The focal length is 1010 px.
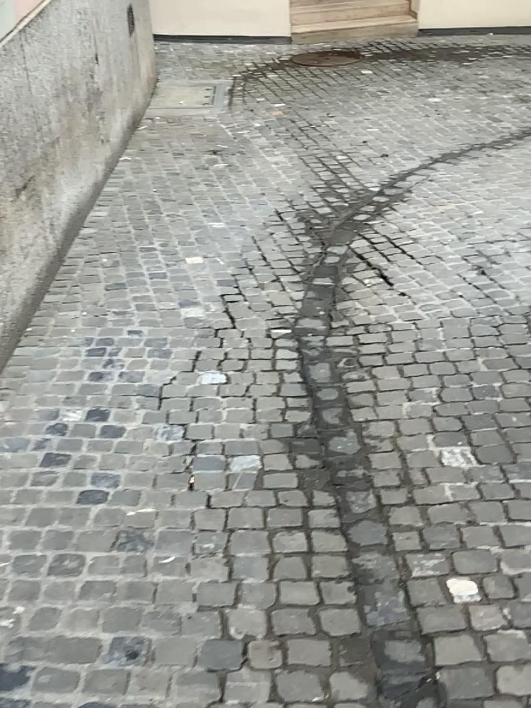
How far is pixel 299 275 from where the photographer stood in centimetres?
465

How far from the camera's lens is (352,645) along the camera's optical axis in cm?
239

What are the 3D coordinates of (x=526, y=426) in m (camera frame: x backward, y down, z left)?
(-3.28, 0.23, -0.83)

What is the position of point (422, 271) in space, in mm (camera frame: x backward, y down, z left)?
(-4632, -379, -713)

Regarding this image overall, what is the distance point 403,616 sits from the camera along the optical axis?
2477mm

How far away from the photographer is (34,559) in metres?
2.70

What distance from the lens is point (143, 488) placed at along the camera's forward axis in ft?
9.97

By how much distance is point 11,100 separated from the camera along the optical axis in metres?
4.10

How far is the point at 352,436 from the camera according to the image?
130 inches

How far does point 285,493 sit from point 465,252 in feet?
7.25

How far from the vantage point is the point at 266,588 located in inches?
102

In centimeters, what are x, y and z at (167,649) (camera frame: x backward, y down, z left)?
(-238, 69, 23)

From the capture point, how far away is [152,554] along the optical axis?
2.73 metres
